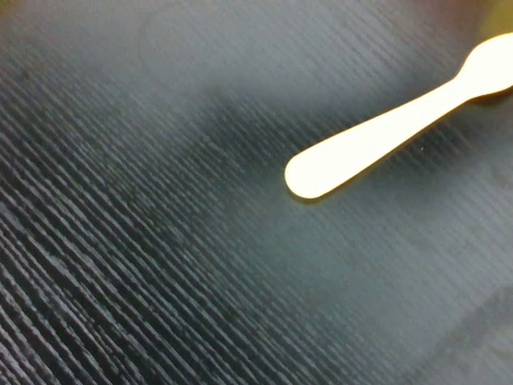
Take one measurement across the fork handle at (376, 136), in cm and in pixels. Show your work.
Physical size ≈ 2.0 cm
Opposite edges: (368, 121), (386, 154)
Apparent size = √((386 − 368)² + (154 − 121)²) = 38 px
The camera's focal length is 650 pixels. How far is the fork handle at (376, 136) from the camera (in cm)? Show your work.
Depth = focal length × physical size ÷ apparent size = 650 × 2.0 ÷ 38 = 34.2 cm
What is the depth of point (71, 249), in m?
0.297
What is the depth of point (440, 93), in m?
0.343
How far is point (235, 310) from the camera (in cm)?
29.5
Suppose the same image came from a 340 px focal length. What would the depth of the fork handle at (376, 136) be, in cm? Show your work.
Depth = focal length × physical size ÷ apparent size = 340 × 2.0 ÷ 38 = 17.9 cm
